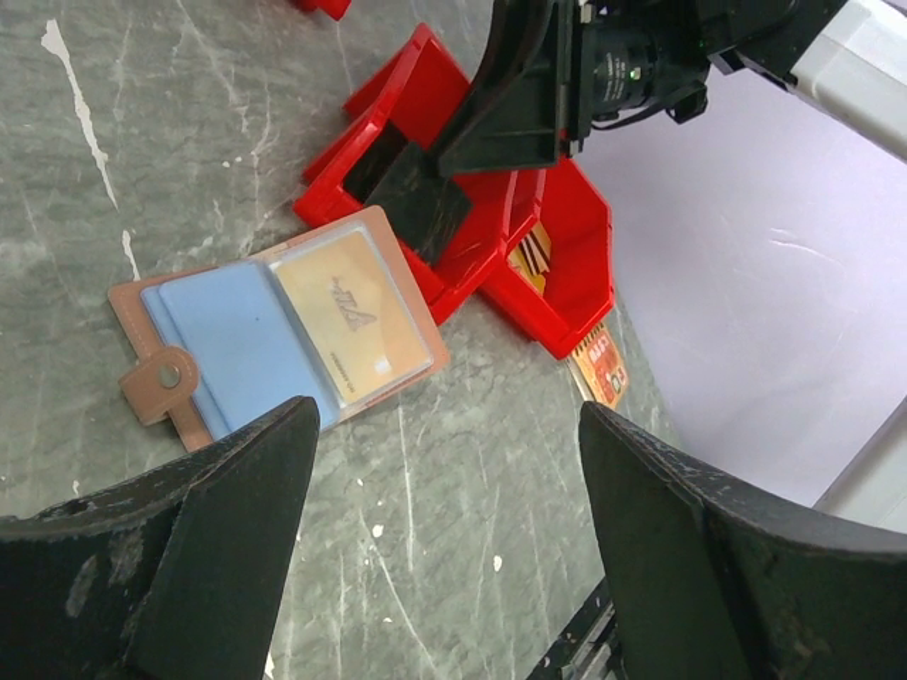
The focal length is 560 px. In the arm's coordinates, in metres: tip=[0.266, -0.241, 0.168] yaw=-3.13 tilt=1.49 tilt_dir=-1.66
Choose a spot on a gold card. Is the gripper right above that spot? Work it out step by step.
Gold card: pixel (337, 286)
Going straight down, the gripper lands at: (194, 519)
Offset right in the image ≈ 0.030 m
Offset up in the image ≈ 0.127 m
Image right, in the arm's axes = (cos(yaw), sin(yaw)) = (cos(-3.13), sin(-3.13)) = (-1.000, -0.012)
Image up, in the arm's axes = (-sin(yaw), cos(yaw)) = (0.012, -1.000)
Move = offset right · image right + offset up · image up = 0.030 · (-1.000, -0.012) + 0.127 · (0.012, -1.000) = (-0.028, -0.127) m
Target = tip + move = (0.266, -0.241) + (-0.028, -0.127) = (0.238, -0.368) m
Distance to move = √((-0.028)² + (-0.127)²) = 0.130 m
Lined up (within 0.02 m)? 0.130 ≥ 0.02, so no
